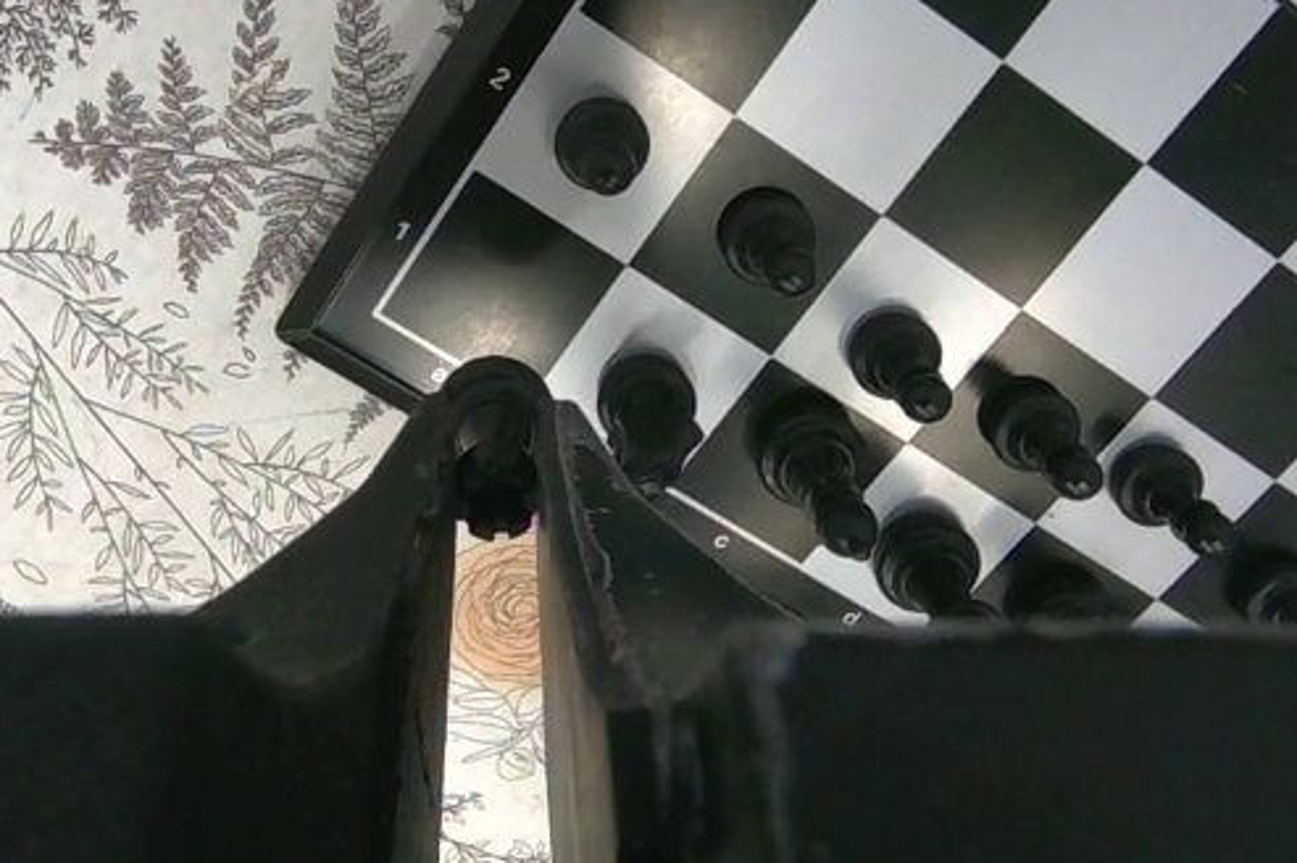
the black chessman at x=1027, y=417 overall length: 1 inch
